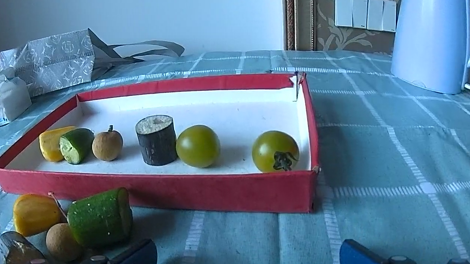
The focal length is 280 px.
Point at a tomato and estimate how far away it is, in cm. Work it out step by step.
Position in the image: (198, 145)
Edge pixels: (176, 146), (220, 146)
Apparent span = 220 - 176 = 44 px
True span ≈ 3.6 cm
Depth = focal length · true span / apparent span = 280 · 3.6 / 44 = 22.9 cm
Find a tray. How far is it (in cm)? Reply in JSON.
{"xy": [169, 190], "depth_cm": 17.6}
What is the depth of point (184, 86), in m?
0.330
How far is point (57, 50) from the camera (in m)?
0.449
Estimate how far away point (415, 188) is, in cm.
19.5
